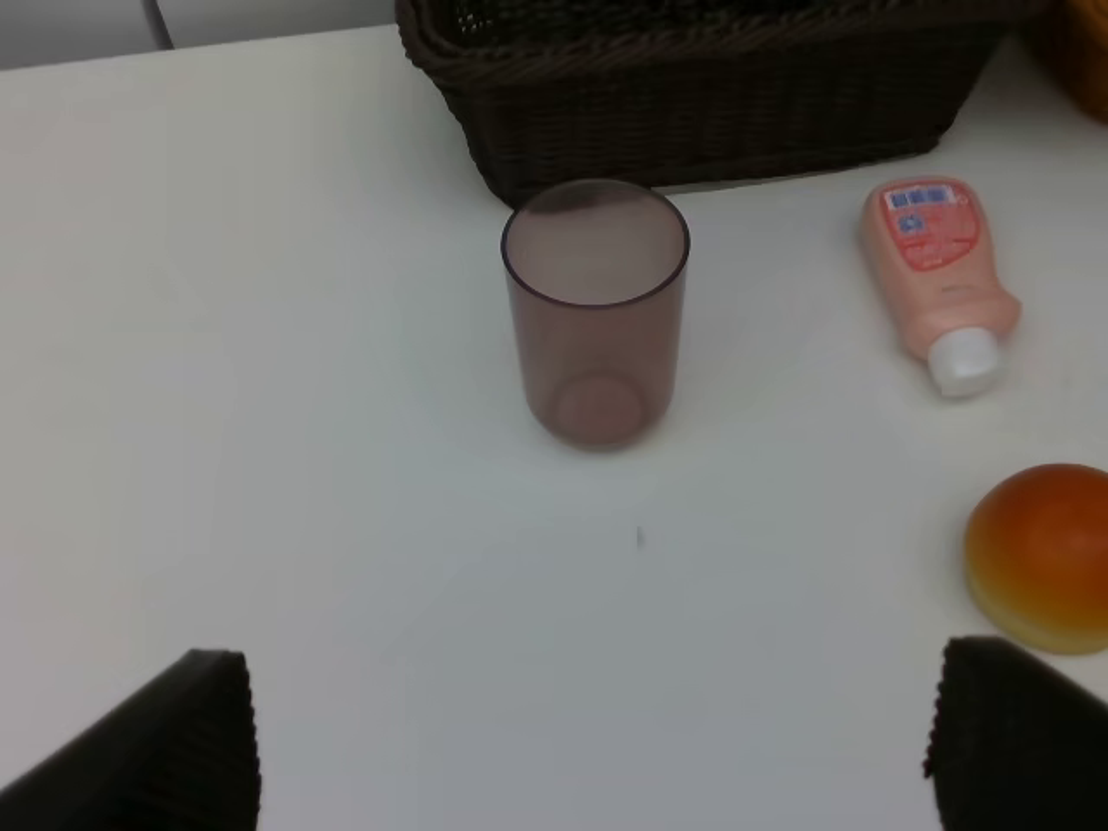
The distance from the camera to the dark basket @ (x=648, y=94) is 46.8 cm.
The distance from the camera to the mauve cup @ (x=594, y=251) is 41.0 cm.
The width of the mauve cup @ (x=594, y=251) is 6.1 cm.
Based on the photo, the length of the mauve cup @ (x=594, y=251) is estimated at 10.5 cm.
